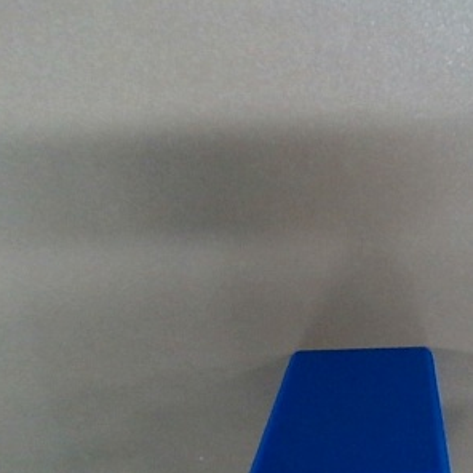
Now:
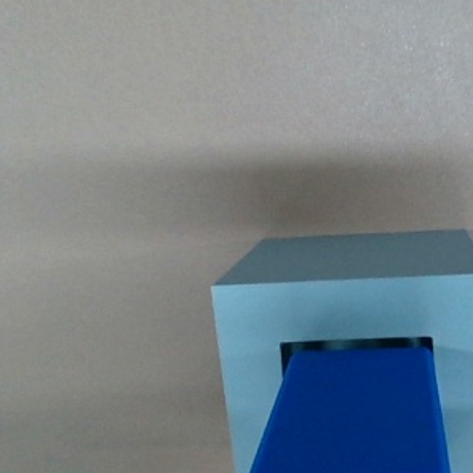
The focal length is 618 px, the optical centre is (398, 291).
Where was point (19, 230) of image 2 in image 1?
out of view
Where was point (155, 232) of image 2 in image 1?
out of view
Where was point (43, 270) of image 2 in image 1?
out of view
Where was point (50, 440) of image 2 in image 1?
out of view
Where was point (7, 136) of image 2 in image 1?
out of view
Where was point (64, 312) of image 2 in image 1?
out of view
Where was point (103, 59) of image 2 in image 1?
out of view
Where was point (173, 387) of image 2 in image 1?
out of view
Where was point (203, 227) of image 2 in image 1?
out of view
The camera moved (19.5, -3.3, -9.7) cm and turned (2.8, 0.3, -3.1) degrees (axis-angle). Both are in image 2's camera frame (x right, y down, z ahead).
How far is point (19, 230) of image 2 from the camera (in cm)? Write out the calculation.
In image 1: out of view, so can't triangulate
Estimated depth ≈ 26.9 cm
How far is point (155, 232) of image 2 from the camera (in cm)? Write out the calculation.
In image 1: out of view, so can't triangulate
Estimated depth ≈ 27.0 cm
